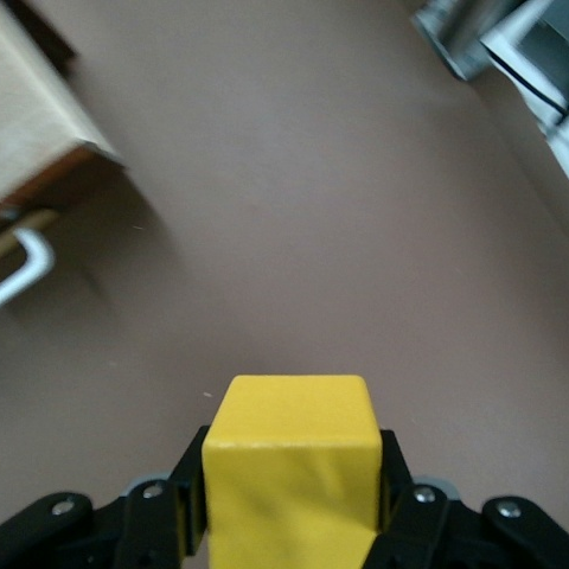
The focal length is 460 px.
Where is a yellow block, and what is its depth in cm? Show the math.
Pixel: (293, 443)
Endpoints: (204, 472), (379, 472)
Span in the image = 379 − 204 = 175 px
Real span ≈ 5.0 cm
Depth = focal length × real span / span in the image = 460 × 5.0 / 175 = 13.1 cm
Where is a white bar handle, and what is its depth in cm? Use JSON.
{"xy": [39, 261], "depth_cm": 40.8}
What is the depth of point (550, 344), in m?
0.516
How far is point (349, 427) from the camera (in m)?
0.137
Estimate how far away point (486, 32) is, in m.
0.452
